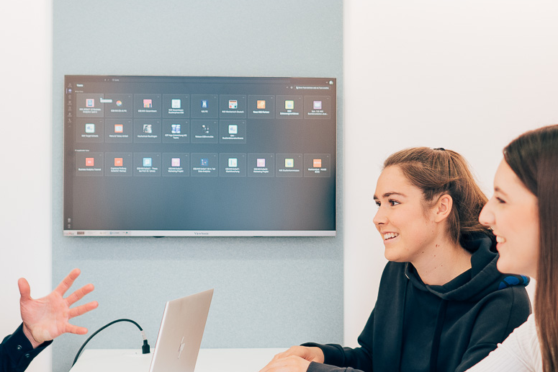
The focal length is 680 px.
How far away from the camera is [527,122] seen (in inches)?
116

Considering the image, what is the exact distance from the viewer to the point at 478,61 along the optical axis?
2961 millimetres

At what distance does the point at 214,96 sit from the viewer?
2.79 metres

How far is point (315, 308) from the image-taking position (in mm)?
2842

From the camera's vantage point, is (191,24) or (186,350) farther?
(191,24)

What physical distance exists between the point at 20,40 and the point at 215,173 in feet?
3.19

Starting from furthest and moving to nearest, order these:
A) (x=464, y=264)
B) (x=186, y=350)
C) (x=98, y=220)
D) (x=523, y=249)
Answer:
(x=98, y=220) > (x=464, y=264) > (x=186, y=350) > (x=523, y=249)

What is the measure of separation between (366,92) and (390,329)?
1.14 m

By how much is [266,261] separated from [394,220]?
2.77 ft

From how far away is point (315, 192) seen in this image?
2.82m

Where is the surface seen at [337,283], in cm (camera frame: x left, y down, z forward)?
(-25, 42, 285)

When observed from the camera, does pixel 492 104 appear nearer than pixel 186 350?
No

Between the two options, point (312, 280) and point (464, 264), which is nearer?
point (464, 264)

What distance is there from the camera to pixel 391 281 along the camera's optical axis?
7.34 feet

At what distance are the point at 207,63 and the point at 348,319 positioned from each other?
1.23 metres

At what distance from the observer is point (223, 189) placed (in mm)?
2794

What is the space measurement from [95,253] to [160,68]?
81cm

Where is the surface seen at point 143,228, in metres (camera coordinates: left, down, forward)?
(0.55, 0.18, 2.76)

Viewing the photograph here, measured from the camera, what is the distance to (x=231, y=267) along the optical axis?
9.30 feet

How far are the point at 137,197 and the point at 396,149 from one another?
110 cm

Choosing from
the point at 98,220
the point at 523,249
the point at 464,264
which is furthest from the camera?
the point at 98,220

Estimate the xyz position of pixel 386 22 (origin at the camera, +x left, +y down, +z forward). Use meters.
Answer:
(-0.46, -0.69, 2.94)

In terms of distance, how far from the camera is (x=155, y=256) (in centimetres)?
281
